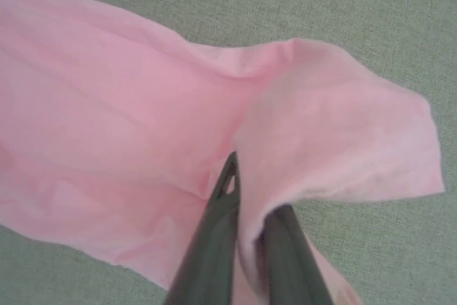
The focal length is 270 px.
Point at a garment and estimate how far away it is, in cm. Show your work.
Pixel: (72, 117)
Edge pixels: (132, 268), (177, 34)
Apparent span = sqrt((177 - 132)^2 + (268 - 34)^2) = 238 px
Actual span: about 14.3 cm
Depth = focal length * actual span / apparent span = 270 * 14.3 / 238 = 16.2 cm
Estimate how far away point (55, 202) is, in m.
0.154
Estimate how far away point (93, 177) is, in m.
0.159
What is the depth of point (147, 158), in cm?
16.0
